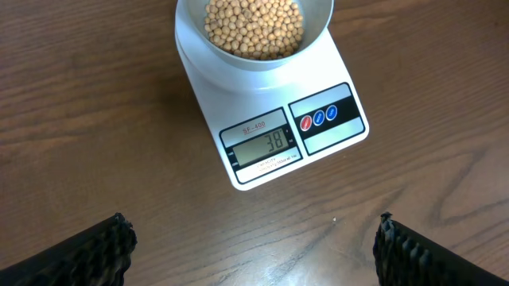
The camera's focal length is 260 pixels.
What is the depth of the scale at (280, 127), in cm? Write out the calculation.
Real size: about 15.1 cm
Edges: (198, 101), (335, 46)
Size in the image = sqrt((335 - 198)^2 + (101 - 46)^2) = 148 px
Depth = focal length * real size / size in the image = 260 * 15.1 / 148 = 26.5 cm
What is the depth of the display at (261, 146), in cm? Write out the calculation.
Real size: about 5.1 cm
Edges: (236, 156), (285, 137)
Size in the image = sqrt((285 - 236)^2 + (156 - 137)^2) = 53 px
Depth = focal length * real size / size in the image = 260 * 5.1 / 53 = 25.0 cm
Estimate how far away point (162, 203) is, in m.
0.251
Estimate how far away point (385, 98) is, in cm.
28.9
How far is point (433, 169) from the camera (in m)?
0.282
